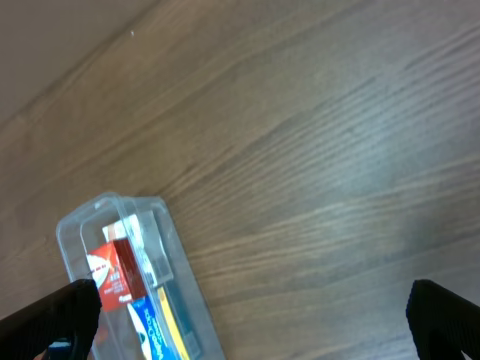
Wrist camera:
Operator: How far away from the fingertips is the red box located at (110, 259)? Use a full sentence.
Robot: From the end effector fingertips to the red box it is 0.41 m.
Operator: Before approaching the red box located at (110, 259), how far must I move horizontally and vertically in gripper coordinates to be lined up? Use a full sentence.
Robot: To line the gripper up with the red box located at (110, 259) in its own frame, it should move 0.19 m to the left and 0.22 m down.
